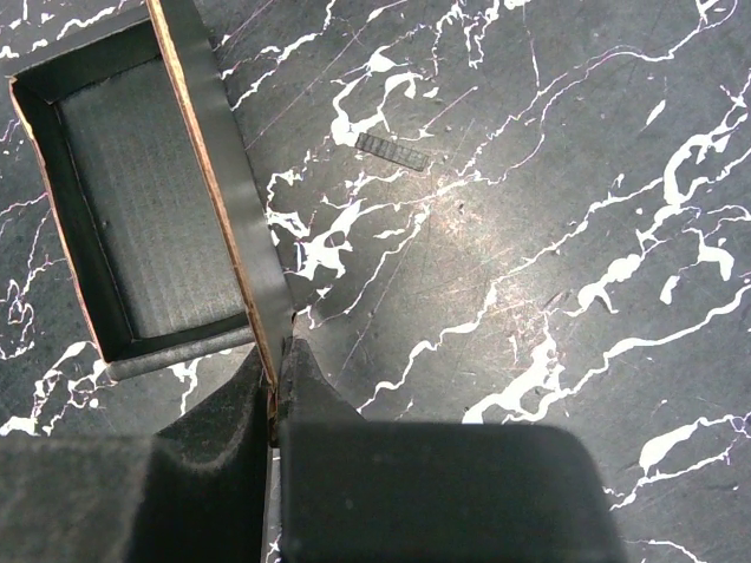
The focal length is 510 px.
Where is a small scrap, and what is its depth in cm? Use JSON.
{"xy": [377, 146], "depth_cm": 21.1}
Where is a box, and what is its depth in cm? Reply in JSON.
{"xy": [116, 91], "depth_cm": 22.3}
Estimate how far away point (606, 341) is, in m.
0.207
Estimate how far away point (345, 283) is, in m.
0.219
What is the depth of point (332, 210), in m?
0.217
